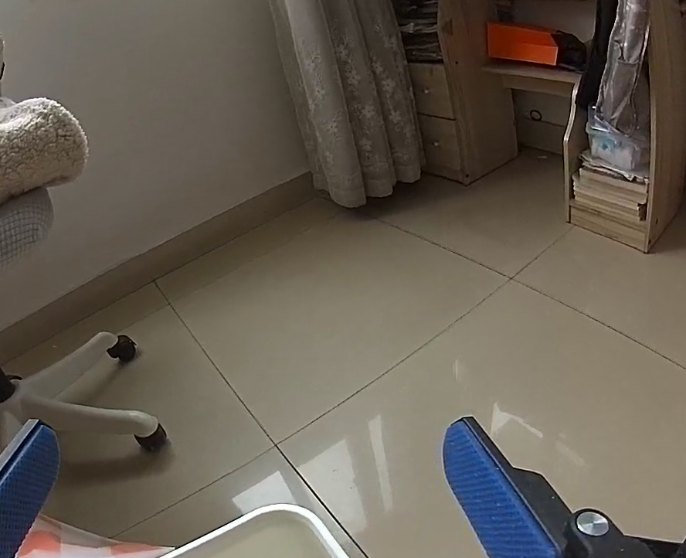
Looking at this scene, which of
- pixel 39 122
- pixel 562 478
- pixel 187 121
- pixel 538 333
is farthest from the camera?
pixel 187 121

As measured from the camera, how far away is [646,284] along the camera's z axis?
2.849 ft

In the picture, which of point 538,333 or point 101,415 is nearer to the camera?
point 101,415

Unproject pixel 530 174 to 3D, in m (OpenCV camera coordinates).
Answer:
(0.589, -0.319, 1.373)

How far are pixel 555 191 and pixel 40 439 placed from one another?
1.394 meters

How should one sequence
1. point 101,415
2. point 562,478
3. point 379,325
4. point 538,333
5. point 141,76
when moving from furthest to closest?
point 141,76
point 379,325
point 538,333
point 101,415
point 562,478

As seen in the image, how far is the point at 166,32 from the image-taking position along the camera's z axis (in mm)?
1100

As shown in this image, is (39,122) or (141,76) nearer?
(39,122)

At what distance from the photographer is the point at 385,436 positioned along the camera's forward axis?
728 mm

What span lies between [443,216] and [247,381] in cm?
68.9

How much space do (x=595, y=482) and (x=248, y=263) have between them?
98.7 centimetres

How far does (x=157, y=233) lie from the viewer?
1.286 meters

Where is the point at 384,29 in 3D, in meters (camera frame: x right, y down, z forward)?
(0.135, -0.660, 1.150)

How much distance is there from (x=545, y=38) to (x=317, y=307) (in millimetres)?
945

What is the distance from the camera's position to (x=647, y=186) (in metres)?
0.885

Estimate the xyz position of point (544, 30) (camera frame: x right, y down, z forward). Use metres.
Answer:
(0.584, -0.672, 1.103)

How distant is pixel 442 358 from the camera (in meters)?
0.842

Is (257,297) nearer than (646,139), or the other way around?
(646,139)

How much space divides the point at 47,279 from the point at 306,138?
2.741ft

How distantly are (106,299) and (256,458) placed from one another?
776 mm

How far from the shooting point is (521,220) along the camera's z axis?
1166 millimetres

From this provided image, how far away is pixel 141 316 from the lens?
115.6 cm

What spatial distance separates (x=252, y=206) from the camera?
141.5 centimetres
